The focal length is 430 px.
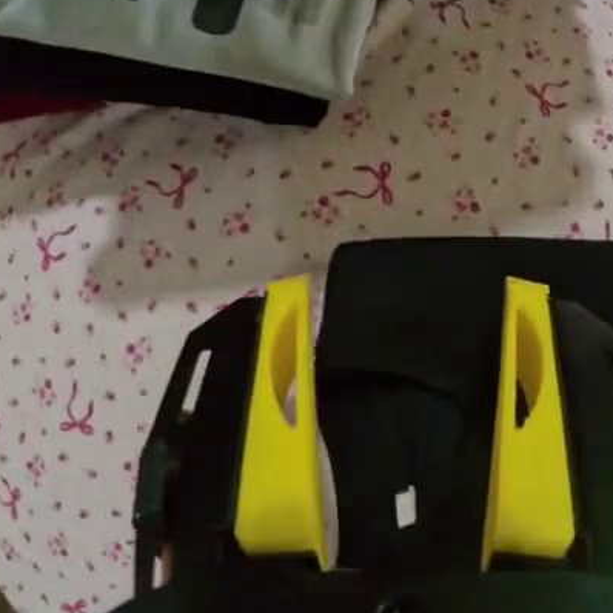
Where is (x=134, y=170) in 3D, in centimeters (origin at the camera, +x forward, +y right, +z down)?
(23.8, -10.2, -7.6)

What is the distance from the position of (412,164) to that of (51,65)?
187mm

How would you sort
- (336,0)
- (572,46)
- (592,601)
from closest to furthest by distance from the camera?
(592,601) < (336,0) < (572,46)

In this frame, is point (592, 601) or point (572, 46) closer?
point (592, 601)

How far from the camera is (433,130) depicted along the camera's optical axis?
0.21 metres

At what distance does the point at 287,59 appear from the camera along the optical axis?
6.47 inches

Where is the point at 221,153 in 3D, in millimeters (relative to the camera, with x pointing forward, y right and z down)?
(230, -49, -83)

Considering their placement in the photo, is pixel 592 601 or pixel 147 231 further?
pixel 147 231

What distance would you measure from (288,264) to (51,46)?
0.16 meters

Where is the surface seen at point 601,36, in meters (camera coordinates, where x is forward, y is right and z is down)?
(0.200, 0.181, -0.176)

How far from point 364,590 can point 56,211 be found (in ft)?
0.89

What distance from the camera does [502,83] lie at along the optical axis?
208 mm

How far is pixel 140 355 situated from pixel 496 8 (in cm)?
29.2

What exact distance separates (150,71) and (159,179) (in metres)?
0.07

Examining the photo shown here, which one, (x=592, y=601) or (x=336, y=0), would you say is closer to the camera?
(x=592, y=601)

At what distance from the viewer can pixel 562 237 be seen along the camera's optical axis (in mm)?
195

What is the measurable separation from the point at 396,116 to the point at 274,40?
84mm

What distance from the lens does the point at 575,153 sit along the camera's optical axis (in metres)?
0.20

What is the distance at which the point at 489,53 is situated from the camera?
0.21 m

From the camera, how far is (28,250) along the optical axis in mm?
247

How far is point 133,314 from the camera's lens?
22.8 centimetres

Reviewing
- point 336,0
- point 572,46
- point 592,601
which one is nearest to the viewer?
point 592,601

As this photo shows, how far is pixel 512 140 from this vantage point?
204 mm
